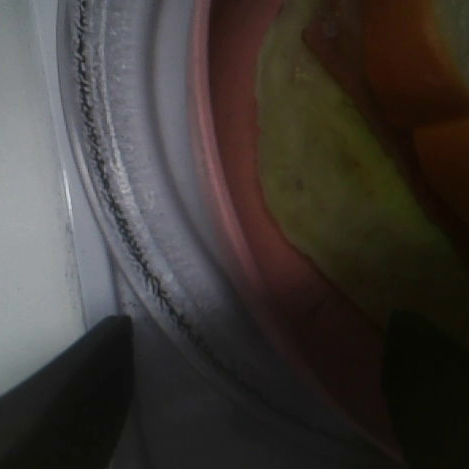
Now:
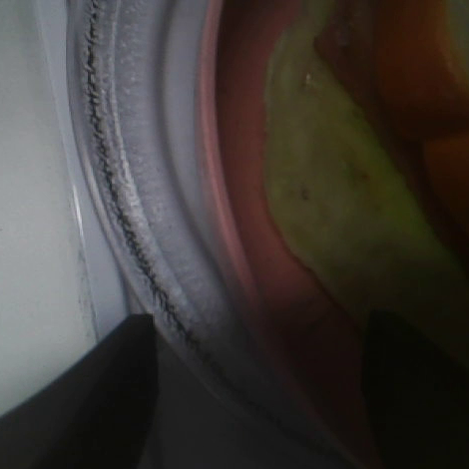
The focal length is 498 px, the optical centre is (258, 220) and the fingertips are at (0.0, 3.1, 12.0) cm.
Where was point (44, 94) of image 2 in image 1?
[35, 75]
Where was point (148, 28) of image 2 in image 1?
[137, 15]
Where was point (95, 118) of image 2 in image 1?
[86, 106]
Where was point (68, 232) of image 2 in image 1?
[56, 206]
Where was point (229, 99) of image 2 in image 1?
[217, 91]
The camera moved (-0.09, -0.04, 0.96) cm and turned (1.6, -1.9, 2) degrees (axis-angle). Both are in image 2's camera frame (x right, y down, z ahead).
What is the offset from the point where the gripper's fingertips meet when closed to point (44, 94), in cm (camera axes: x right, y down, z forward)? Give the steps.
In image 1: (35, 75)
Lens distortion: small
Without the rotation = (35, 75) rotated by (-1.6, 1.9, -2) degrees = (52, 99)
Parallax in x = 52 - 44 = 8 px, too small to triangulate
Depth ≈ 17.4 cm
Right of the camera = (x - centre x) × depth / focal length = (44 - 258) × 17.4 / 498 = -7.5 cm
Down from the camera = (y - centre y) × depth / focal length = (94 - 220) × 17.4 / 498 = -4.4 cm
Offset = (right, down, depth) - fingertips = (-7.5, -4.4, 17.4) - (0.0, 3.1, 12.0) = (-7.5, -7.5, 5.4) cm
If I closed now, would that point be between the fingertips? no
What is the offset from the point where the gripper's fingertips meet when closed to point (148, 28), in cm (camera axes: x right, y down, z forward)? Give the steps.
In image 1: (137, 15)
Lens distortion: small, but the point shifts too little to triangulate reliably
Depth ≈ 14.3 cm
Right of the camera = (x - centre x) × depth / focal length = (148 - 258) × 14.3 / 498 = -3.2 cm
Down from the camera = (y - centre y) × depth / focal length = (28 - 220) × 14.3 / 498 = -5.5 cm
Offset = (right, down, depth) - fingertips = (-3.2, -5.5, 14.3) - (0.0, 3.1, 12.0) = (-3.2, -8.6, 2.3) cm
If I closed now, would that point be between the fingertips? no
